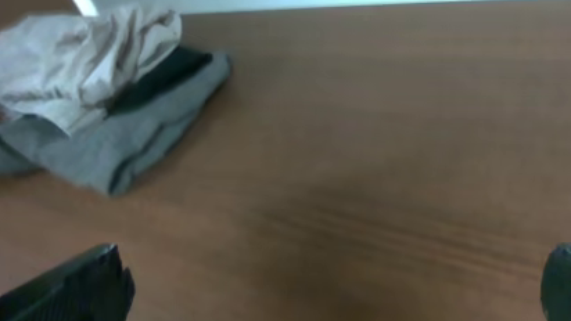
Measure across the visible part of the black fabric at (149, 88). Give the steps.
Physical size ≈ 12.7 cm
Edges: (120, 112), (197, 51)
Apparent size = sqrt((197 - 120)^2 + (112 - 51)^2) = 98 px
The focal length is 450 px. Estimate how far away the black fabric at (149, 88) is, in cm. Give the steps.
Distance = focal length * physical size / apparent size = 450 * 12.7 / 98 = 58.3 cm
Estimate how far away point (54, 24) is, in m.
0.618
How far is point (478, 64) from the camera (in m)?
0.504
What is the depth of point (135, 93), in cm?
53.1
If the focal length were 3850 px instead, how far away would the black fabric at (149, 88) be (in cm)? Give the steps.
Distance = focal length * physical size / apparent size = 3850 * 12.7 / 98 = 498.9 cm
